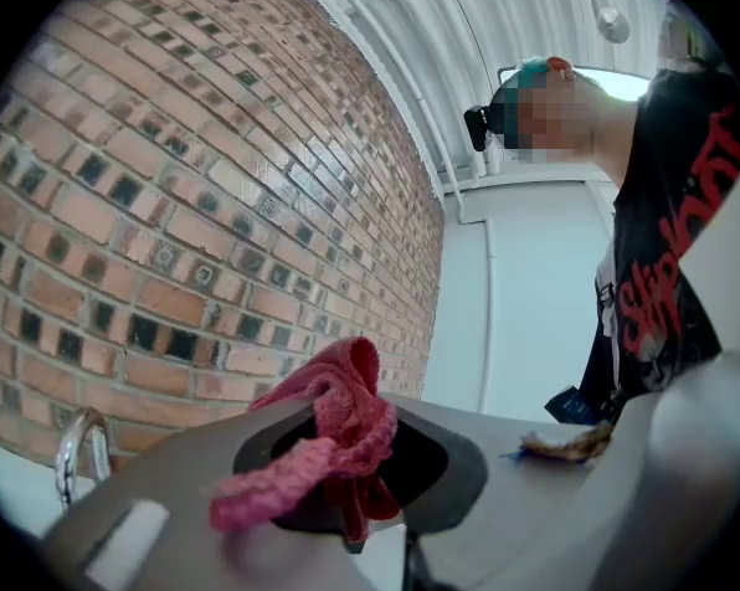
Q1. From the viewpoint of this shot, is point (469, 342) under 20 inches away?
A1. No.

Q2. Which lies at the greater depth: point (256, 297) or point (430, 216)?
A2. point (430, 216)

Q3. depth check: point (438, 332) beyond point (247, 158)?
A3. Yes.

